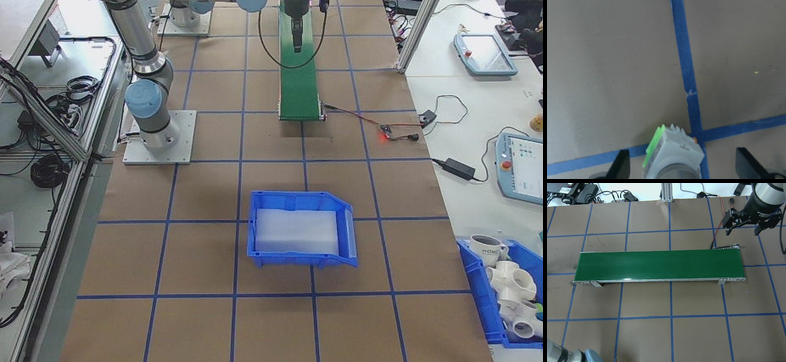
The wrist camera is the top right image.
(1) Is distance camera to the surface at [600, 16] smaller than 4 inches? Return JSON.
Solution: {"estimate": false}
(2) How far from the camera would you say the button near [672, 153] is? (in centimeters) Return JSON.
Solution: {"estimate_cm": 11.9}
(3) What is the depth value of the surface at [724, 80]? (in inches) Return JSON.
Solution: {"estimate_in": 5.7}
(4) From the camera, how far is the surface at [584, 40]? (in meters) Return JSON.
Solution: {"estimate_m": 0.129}
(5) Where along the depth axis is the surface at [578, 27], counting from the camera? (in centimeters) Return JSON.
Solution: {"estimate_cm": 12.7}
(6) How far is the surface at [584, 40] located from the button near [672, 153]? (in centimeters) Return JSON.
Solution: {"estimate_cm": 10.3}
